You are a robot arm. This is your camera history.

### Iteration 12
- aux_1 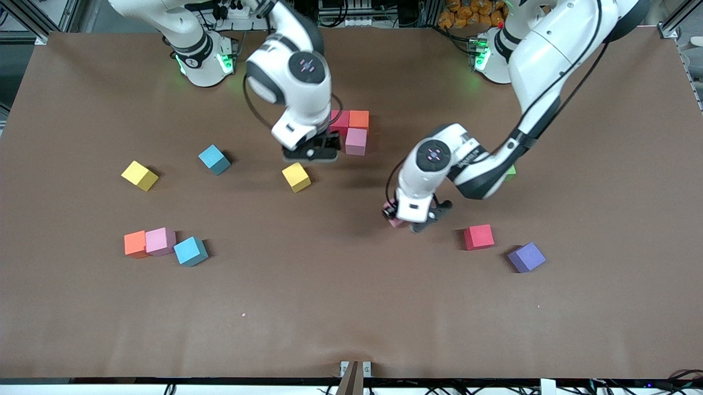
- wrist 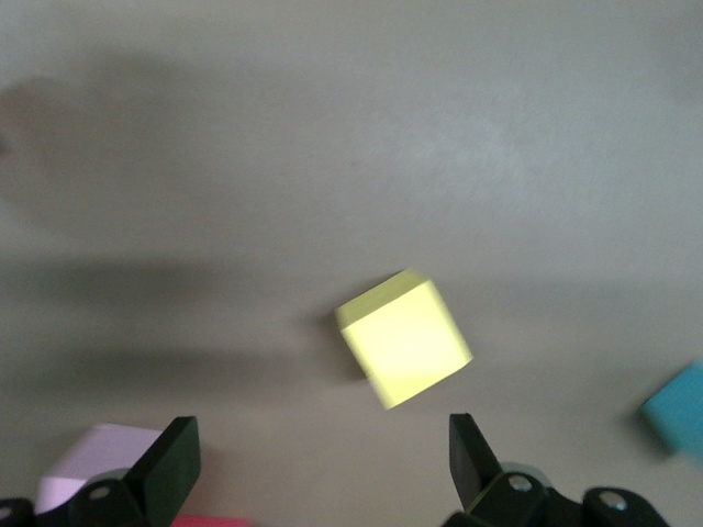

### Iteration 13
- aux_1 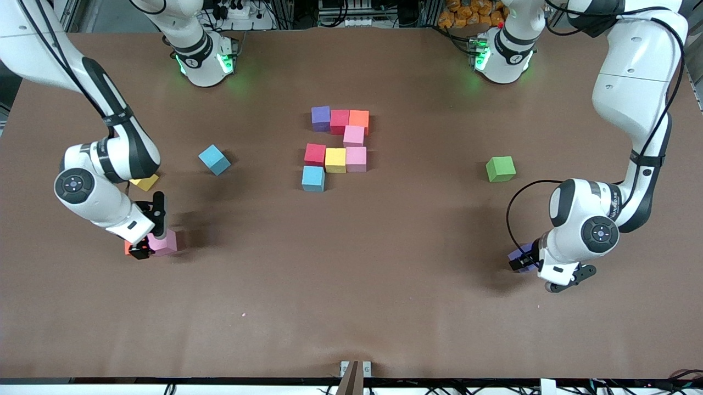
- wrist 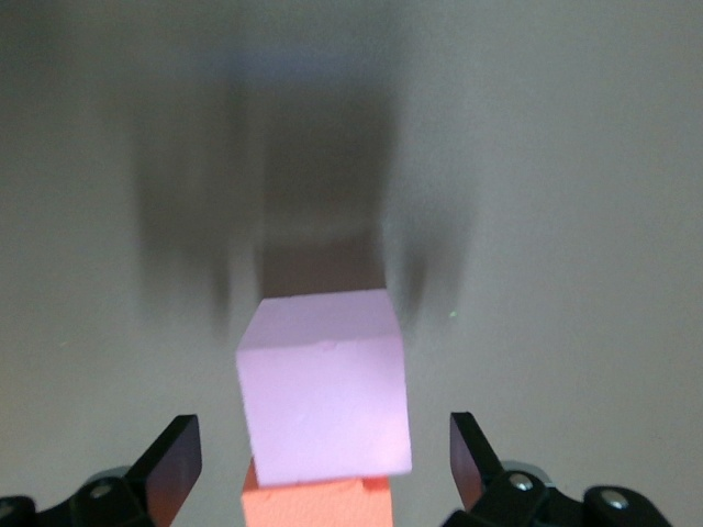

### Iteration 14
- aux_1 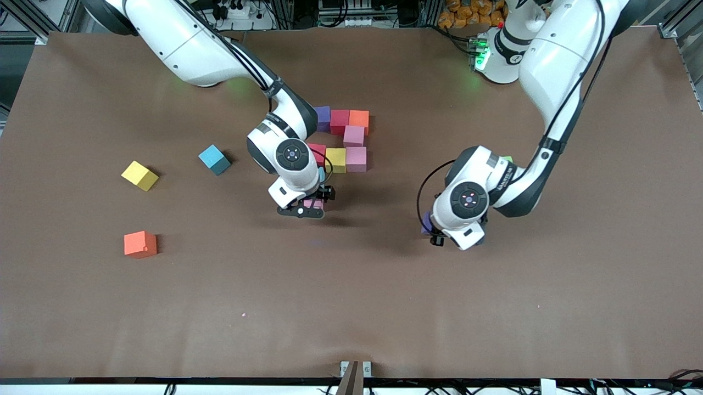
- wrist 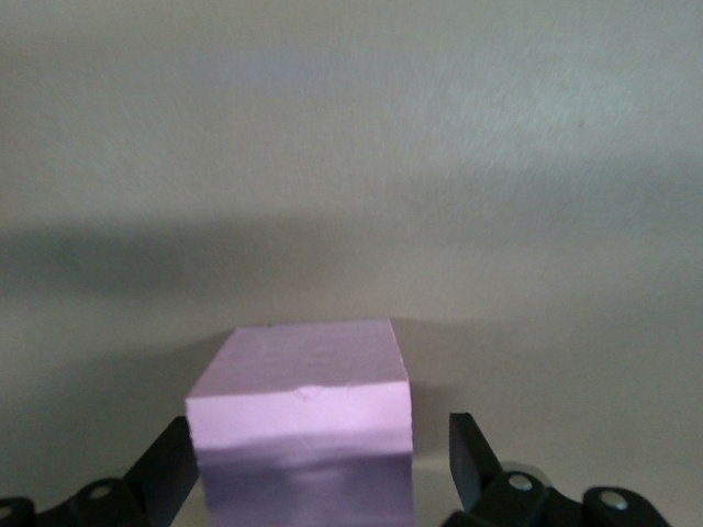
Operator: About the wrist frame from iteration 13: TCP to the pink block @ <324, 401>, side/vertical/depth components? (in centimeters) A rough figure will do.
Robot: Left 0 centimetres, up 1 centimetre and back 1 centimetre.
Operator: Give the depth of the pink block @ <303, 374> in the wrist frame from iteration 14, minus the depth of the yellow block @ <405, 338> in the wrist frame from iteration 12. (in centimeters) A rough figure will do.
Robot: -14 centimetres.
